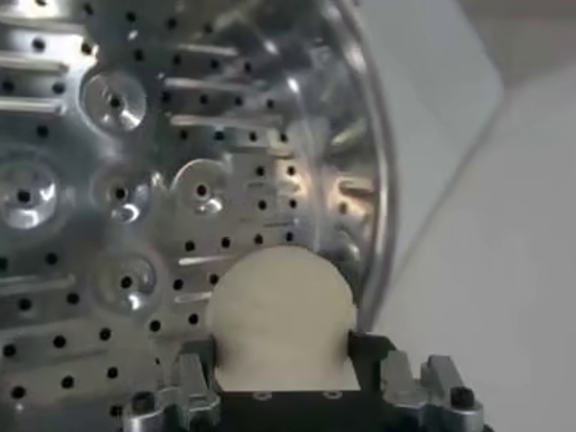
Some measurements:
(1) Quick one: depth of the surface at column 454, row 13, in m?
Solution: 0.667
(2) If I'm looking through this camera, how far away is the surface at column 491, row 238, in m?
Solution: 0.544
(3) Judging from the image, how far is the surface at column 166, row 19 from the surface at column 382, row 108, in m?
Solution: 0.142
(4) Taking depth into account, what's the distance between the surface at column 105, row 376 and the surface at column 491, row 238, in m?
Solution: 0.434
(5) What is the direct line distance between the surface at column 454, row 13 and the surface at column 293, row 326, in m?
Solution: 0.589
